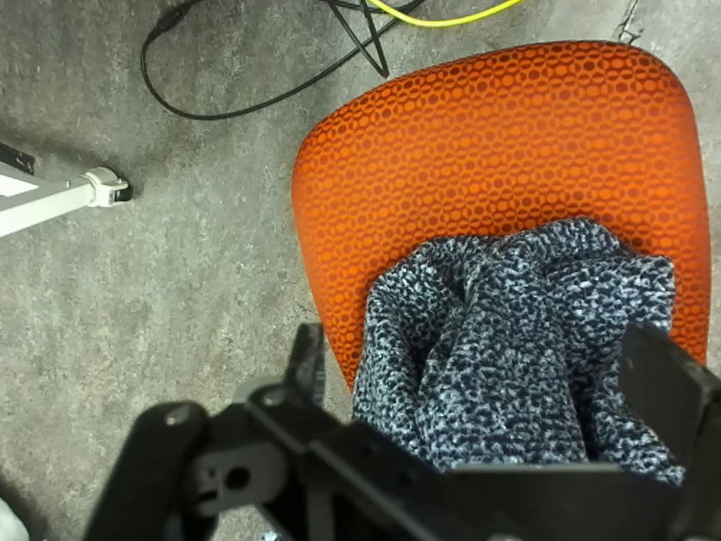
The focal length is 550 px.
If I'm looking through this camera, how far away is the orange chair at (519,158), in inches? Tell me briefly. -> About 19.2 inches.
Find the depth of point (182,231). (Unit: inches) Tell me briefly. -> Depth: 55.4 inches.
What's the straight distance from point (577,137) over to the orange chair at (519,158), in inches? Tell me briefly. -> About 2.0 inches.
please estimate depth for point (713,335)
(Unit: inches) Answer in a sentence. -> That's 46.2 inches.
I'd like the distance from the camera to point (623,67). (Unit: inches) Answer in a sentence. -> The camera is 17.7 inches from point (623,67).
Can you see whether point (577,137) or point (53,107) is farther from the camera? Answer in a sentence. -> Point (53,107) is the farther one.
